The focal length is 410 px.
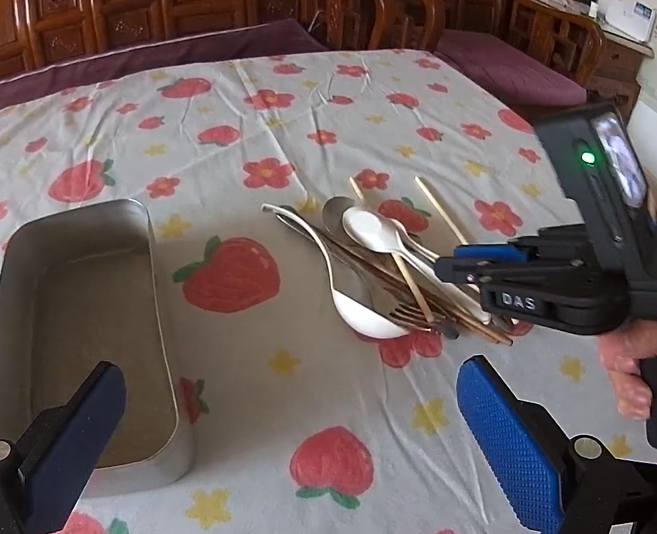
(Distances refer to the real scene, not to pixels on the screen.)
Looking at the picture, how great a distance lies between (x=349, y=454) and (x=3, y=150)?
57.6 centimetres

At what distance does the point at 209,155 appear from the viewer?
432mm

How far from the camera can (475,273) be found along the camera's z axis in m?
0.25

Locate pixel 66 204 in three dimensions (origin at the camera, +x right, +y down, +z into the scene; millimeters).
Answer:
(-272, -64, 363)

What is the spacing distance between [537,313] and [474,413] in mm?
102

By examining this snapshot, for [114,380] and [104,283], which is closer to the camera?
[114,380]

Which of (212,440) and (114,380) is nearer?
(114,380)

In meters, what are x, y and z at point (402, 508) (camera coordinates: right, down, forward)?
(0.047, 0.144, 0.214)

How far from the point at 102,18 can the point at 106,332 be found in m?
1.18

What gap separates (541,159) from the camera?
501 mm

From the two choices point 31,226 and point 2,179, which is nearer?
point 31,226

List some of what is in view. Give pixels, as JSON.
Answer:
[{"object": "empty metal tray", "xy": [151, 315]}]

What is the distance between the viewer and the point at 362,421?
0.827ft

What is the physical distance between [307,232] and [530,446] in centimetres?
29.5

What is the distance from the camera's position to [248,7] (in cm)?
109.9

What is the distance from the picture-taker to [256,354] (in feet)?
0.91

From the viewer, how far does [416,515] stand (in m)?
0.21

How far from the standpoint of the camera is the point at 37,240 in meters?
0.28
